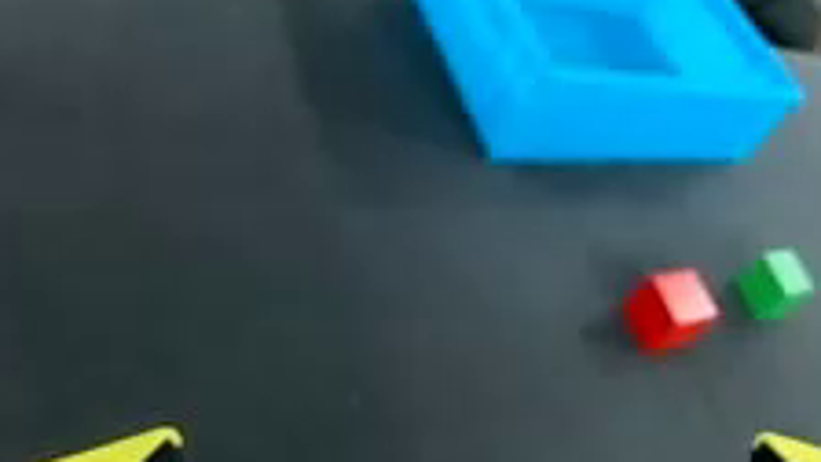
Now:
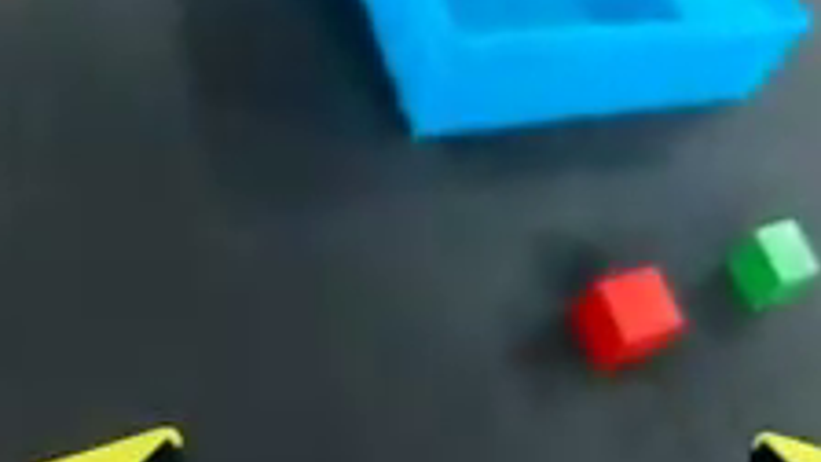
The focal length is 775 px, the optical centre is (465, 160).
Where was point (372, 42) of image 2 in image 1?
[445, 78]
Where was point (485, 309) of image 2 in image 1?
[555, 297]
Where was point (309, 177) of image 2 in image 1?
[405, 178]
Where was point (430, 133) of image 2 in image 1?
[502, 158]
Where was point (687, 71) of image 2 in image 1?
[704, 125]
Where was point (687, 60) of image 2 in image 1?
[706, 114]
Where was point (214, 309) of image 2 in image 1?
[334, 274]
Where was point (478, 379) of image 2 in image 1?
[555, 351]
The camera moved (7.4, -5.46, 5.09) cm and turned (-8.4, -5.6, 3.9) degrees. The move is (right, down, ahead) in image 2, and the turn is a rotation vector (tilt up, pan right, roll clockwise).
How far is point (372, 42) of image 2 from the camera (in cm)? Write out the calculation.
Same point in image 1: (445, 78)
Lens distortion: small
Corrected for the turn = (445, 78) rotated by (8.4, 5.6, -3.9) degrees = (512, -41)
Disparity in x = 512 - 372 = 140 px
Pixels from centre = 512 - 465 = 47 px
Depth = (focal length * move right - pixels from centre * move ahead) / disparity = (775 * 7.4 - 47 * 5.09) / 140 = (5735 - 239.23) / 140 = 5495.77 / 140 = 39.3 cm
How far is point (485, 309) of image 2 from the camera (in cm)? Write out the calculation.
Same point in image 1: (555, 297)
Lens distortion: small
Corrected for the turn = (555, 297) rotated by (8.4, 5.6, -3.9) degrees = (636, 174)
Disparity in x = 636 - 485 = 151 px
Pixels from centre = 636 - 465 = 171 px
Depth = (focal length * move right - pixels from centre * move ahead) / disparity = (775 * 7.4 - 171 * 5.09) / 151 = (5735 - 870.39) / 151 = 4864.61 / 151 = 32.2 cm
